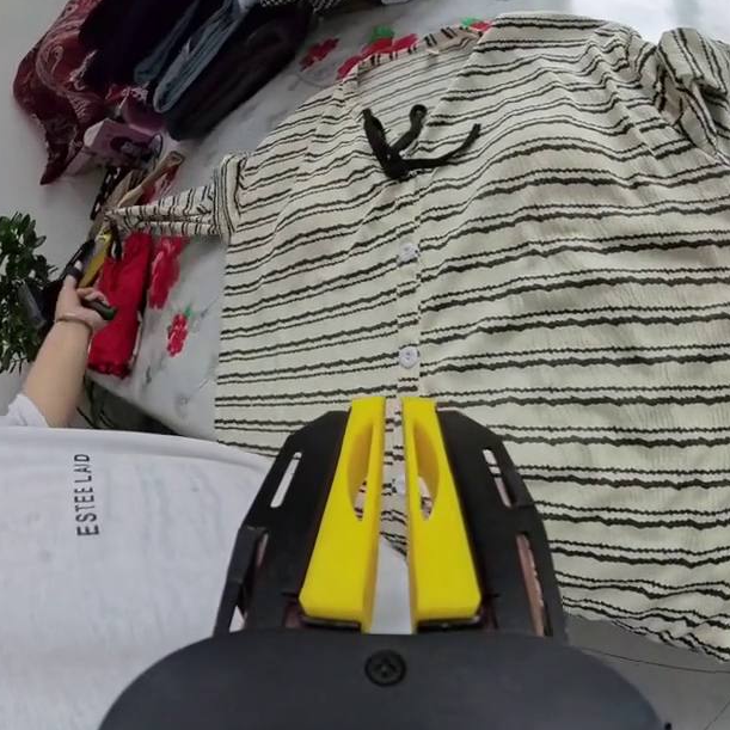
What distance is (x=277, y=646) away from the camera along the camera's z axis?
0.041m

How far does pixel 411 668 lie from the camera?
1.48 inches

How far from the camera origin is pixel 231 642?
42mm

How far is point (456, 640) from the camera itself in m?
0.041

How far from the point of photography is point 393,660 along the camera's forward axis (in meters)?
0.040

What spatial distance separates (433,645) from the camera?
0.134 ft
